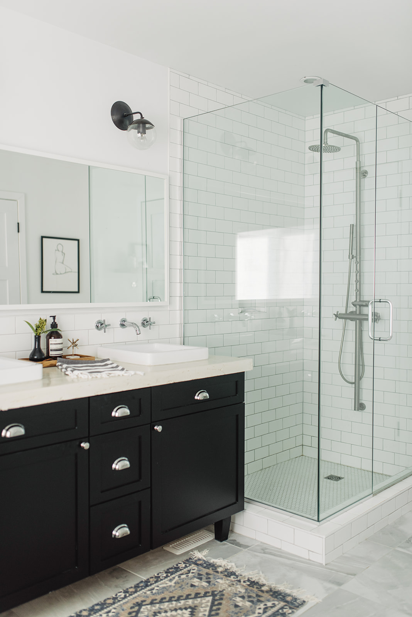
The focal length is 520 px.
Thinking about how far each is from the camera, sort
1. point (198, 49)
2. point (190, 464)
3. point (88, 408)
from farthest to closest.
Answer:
point (198, 49) > point (190, 464) > point (88, 408)

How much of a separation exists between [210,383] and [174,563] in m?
0.91

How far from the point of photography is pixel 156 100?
325cm

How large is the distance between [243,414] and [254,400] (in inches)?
8.2

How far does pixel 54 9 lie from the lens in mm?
2568

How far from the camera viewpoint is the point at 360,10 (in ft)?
8.55

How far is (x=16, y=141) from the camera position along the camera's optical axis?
102 inches

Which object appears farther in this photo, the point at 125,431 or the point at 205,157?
the point at 205,157

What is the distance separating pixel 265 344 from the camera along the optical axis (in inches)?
120

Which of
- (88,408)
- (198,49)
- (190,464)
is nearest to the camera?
(88,408)

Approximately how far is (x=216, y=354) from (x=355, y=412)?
90cm

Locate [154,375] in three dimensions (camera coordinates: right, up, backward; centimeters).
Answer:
(-24, -31, -239)

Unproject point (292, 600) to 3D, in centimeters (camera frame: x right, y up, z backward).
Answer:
(38, -128, -227)

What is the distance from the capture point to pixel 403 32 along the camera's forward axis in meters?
2.85

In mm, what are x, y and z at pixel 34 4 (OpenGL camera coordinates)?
(-836, 1480, -2516)

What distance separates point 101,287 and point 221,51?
62.0 inches

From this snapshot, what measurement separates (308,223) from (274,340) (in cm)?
71

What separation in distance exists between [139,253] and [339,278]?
1.19m

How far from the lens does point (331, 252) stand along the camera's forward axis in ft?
8.91

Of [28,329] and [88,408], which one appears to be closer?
[88,408]

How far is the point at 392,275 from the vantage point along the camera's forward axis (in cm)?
326

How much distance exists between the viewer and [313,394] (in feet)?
8.94
